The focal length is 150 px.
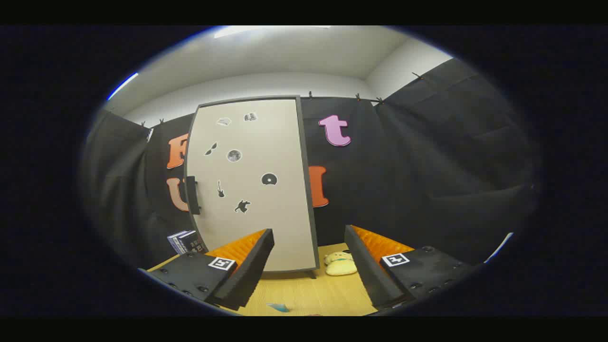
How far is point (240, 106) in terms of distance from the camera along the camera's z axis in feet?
1.651

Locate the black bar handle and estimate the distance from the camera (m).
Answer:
(192, 194), 0.395 m

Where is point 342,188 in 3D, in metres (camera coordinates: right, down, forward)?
(0.272, 0.100, 0.884)

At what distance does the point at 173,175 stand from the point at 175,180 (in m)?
0.052

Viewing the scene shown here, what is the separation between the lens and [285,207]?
457mm

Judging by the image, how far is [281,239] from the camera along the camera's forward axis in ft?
1.447

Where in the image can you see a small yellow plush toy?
[340,263]

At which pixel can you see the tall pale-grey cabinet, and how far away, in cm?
[256, 190], 45.4 cm

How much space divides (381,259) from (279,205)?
399 millimetres

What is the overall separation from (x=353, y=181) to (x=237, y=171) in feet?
2.213

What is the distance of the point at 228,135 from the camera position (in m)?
0.473

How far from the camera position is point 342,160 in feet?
2.942

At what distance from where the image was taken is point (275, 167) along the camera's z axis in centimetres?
47.3

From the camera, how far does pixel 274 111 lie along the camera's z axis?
0.512m

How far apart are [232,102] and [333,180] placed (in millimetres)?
686

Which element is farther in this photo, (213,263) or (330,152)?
(330,152)

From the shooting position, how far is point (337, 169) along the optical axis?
896 mm

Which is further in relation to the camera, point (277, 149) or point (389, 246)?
point (277, 149)

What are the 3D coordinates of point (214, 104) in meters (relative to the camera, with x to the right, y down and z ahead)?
(-0.328, -0.265, 0.491)

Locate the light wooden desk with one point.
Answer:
(308, 294)

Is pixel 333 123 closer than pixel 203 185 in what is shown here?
No
